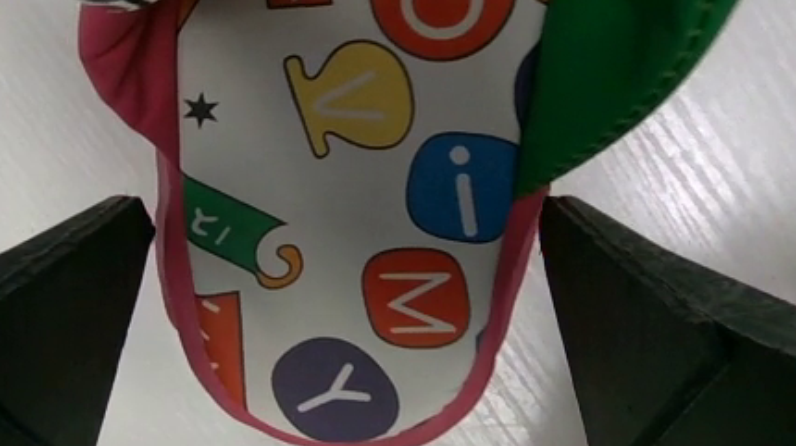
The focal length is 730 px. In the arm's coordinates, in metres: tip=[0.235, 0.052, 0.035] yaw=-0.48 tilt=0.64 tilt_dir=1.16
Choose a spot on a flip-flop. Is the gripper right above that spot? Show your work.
Flip-flop: at (361, 95)
Going straight down, the gripper lands at: (341, 211)
Gap right in the picture ≈ 0.005 m
Gap up in the picture ≈ 0.027 m
Picture right, in the arm's axes = (cos(yaw), sin(yaw)) = (cos(-0.48), sin(-0.48)) = (0.887, -0.462)
Picture up, in the arm's axes = (-sin(yaw), cos(yaw)) = (0.462, 0.887)
Move = gap right * picture right + gap up * picture up = 0.005 * (0.887, -0.462) + 0.027 * (0.462, 0.887) = (0.017, 0.022) m
New position = tip + move = (0.235, 0.052) + (0.017, 0.022) = (0.252, 0.074) m
Distance to move = sqrt(0.017^2 + 0.022^2) = 0.028 m
Lined up (within 0.02 m)? 0.028 >= 0.02, so no
